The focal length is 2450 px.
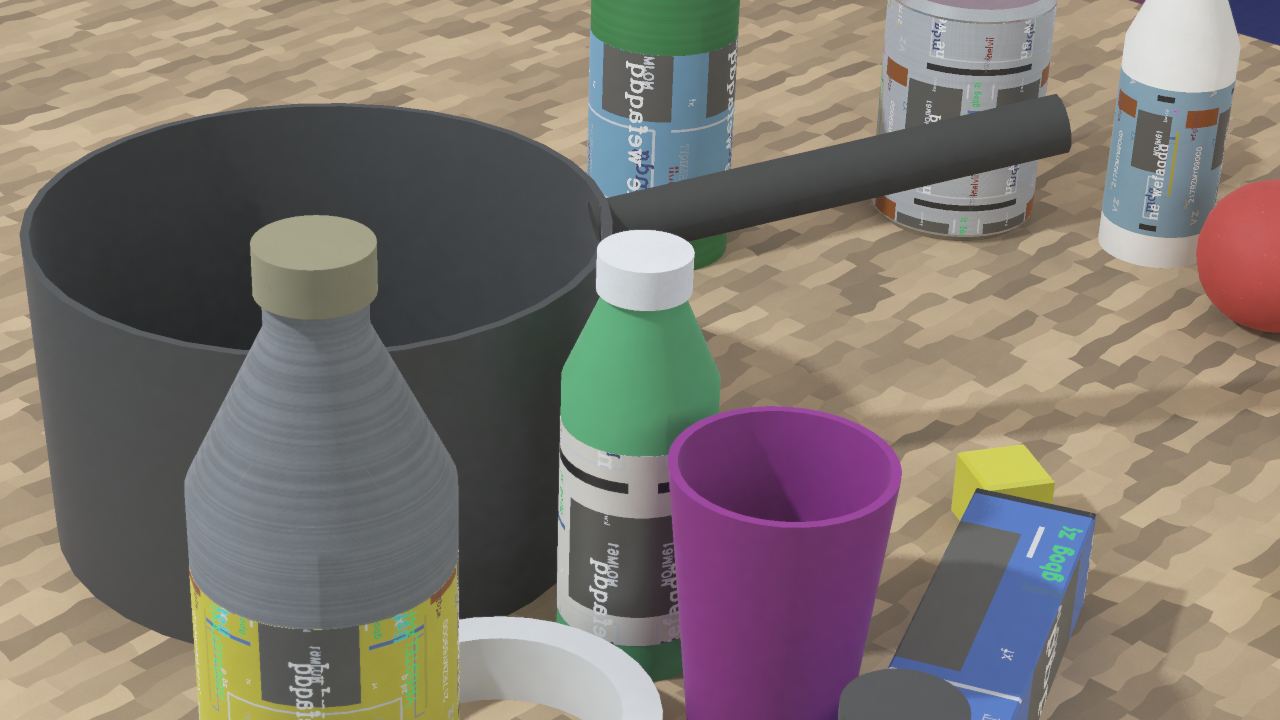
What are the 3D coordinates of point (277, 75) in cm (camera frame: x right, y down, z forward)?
(-18.4, -14.5, 124.7)

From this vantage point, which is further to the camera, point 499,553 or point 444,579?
point 499,553

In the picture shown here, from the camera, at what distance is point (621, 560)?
0.779 m

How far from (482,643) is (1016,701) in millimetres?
169

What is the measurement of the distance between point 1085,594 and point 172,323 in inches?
14.00

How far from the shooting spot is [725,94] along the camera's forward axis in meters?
1.039

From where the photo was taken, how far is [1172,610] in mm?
849

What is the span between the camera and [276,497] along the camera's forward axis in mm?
587

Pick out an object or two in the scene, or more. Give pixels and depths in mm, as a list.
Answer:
- pot [440,274]: 947 mm

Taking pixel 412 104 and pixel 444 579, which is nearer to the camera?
pixel 444 579

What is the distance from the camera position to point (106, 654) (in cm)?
80.6

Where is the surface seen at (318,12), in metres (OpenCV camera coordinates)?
(-0.174, -0.188, 1.327)

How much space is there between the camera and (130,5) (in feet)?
4.355

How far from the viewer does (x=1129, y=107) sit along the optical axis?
1.062m

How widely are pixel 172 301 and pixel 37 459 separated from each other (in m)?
0.078

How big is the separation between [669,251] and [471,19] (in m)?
0.599

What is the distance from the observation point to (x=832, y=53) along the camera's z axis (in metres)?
1.299

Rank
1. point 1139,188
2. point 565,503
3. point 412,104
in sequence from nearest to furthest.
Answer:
1. point 565,503
2. point 1139,188
3. point 412,104
